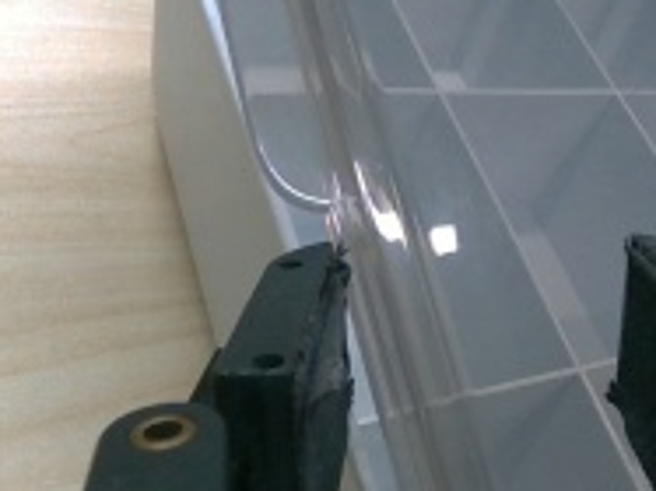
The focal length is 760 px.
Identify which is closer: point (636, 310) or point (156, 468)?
point (156, 468)

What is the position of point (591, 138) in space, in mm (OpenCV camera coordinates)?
(74, -30, 205)

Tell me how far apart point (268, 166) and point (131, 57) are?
0.399 feet

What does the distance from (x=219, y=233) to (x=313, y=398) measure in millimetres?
110

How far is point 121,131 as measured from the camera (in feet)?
0.760

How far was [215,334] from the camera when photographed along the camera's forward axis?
19.9 cm

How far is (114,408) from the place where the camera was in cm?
18.5

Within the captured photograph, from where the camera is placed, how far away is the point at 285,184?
0.470 ft

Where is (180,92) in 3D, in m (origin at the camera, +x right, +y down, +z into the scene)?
(-0.036, -0.038, 0.198)

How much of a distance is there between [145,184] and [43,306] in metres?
0.047

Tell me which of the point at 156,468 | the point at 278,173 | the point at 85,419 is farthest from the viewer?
the point at 85,419

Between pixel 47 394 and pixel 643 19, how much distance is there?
0.669 ft

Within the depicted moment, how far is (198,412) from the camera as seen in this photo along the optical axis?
0.235 ft

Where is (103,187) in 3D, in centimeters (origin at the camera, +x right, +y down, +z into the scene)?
(-6.1, -1.6, 21.9)

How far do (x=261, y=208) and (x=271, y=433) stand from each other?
0.083 meters

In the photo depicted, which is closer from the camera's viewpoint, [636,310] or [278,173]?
[636,310]

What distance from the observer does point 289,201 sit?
0.463ft

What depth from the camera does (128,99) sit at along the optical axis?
23.9 centimetres

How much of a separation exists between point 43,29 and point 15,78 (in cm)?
2.3

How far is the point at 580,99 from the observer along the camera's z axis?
207 mm

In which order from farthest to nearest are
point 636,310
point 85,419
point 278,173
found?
point 85,419 > point 278,173 > point 636,310

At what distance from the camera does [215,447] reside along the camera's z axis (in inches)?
2.62
